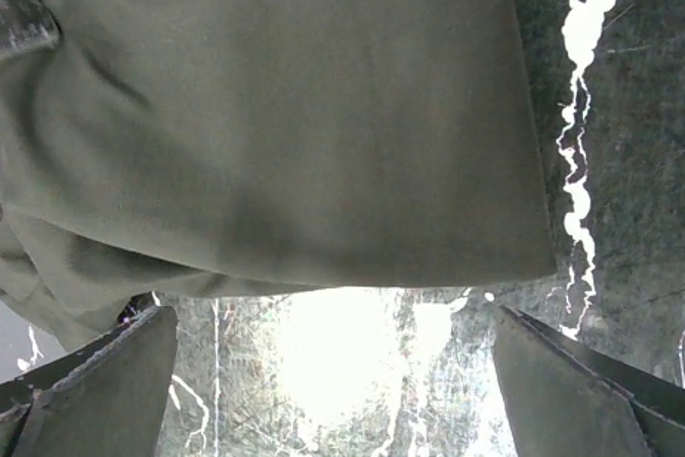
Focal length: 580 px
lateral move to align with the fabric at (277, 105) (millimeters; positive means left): 17
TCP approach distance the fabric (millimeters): 69
